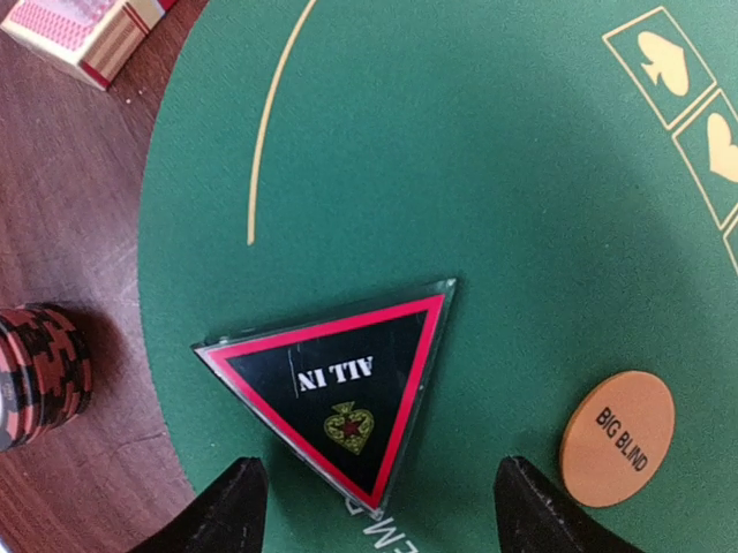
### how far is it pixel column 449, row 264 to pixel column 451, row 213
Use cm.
1.4 cm

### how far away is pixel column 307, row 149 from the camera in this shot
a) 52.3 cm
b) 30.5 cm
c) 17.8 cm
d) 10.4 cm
d) 10.4 cm

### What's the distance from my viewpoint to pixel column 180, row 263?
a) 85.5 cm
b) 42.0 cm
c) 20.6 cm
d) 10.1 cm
d) 10.1 cm

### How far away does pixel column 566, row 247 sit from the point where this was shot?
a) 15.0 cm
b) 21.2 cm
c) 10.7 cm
c) 10.7 cm

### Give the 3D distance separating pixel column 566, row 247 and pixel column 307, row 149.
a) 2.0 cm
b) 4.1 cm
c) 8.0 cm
c) 8.0 cm

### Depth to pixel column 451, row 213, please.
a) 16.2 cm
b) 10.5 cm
b) 10.5 cm

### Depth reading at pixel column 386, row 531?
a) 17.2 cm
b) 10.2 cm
b) 10.2 cm

